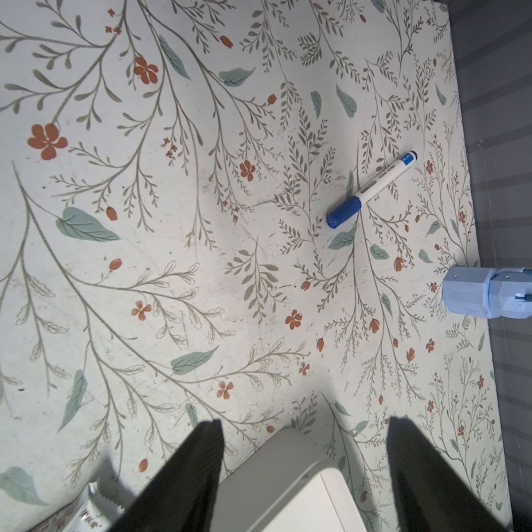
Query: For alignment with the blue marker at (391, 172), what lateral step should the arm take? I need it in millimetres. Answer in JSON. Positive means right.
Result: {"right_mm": 97}
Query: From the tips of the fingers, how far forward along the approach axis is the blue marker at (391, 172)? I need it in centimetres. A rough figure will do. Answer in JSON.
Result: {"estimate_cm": 26}
